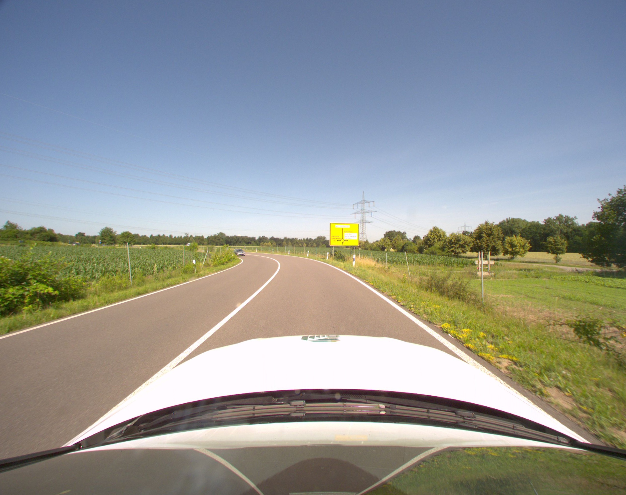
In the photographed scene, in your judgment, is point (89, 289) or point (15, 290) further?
point (89, 289)

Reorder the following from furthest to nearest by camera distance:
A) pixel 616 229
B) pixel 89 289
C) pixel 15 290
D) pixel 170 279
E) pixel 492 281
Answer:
1. pixel 616 229
2. pixel 492 281
3. pixel 170 279
4. pixel 89 289
5. pixel 15 290

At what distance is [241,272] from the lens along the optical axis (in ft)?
52.6

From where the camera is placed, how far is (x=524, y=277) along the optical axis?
19839mm

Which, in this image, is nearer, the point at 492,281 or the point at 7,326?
the point at 7,326

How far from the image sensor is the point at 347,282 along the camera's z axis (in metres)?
10.3

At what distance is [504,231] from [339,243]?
106 feet

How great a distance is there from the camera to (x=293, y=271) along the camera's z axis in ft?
51.8

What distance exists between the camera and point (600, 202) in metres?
21.3

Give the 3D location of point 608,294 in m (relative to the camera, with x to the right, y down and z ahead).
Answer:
(16.58, 2.75, 13.36)

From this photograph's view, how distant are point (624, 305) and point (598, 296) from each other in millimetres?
3277

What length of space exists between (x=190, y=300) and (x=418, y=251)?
61.6m

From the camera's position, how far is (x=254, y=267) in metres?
20.0

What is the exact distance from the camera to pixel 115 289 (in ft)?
30.1

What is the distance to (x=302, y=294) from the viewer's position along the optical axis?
25.9 feet

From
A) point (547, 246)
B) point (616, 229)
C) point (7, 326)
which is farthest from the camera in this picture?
point (547, 246)

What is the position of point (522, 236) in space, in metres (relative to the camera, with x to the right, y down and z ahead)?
(43.26, -1.98, 49.48)

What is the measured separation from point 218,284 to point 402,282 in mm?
8485

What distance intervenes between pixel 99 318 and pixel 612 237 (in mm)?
34605

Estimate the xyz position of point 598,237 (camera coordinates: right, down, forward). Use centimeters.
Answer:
(2488, -78, 2076)

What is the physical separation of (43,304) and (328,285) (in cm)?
862

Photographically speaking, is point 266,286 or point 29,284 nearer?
point 29,284

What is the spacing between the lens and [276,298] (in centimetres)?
727
